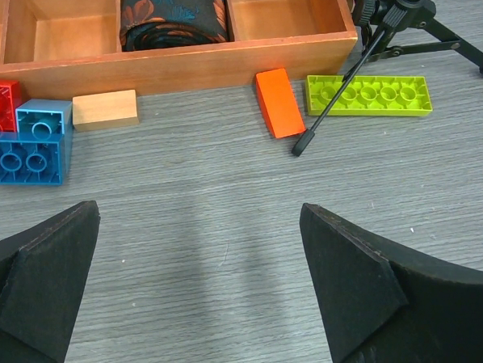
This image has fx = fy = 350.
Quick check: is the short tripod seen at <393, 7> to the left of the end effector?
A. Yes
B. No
B
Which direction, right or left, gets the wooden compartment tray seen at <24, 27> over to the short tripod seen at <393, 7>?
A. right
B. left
A
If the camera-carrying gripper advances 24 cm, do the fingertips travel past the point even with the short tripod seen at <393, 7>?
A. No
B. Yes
B
